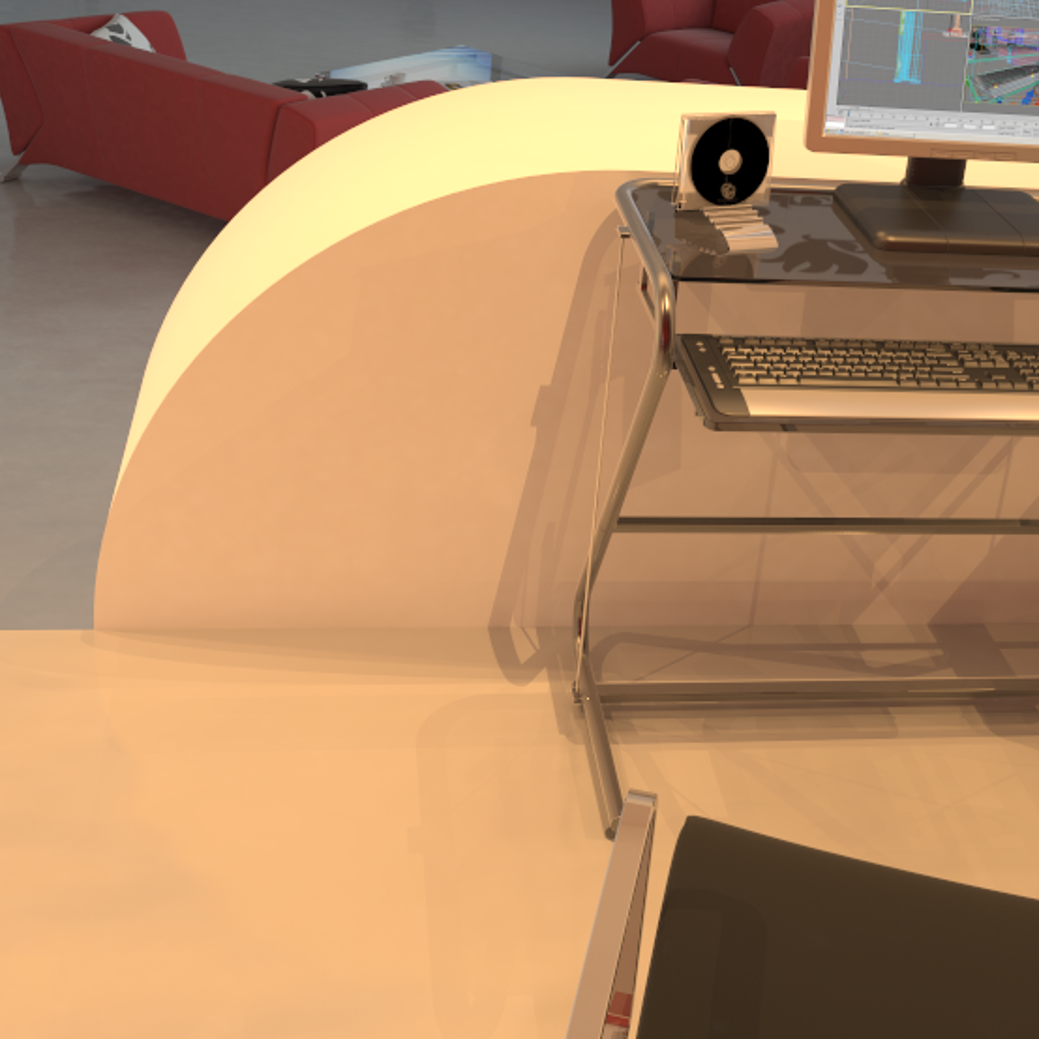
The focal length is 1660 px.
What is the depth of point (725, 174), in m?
2.034
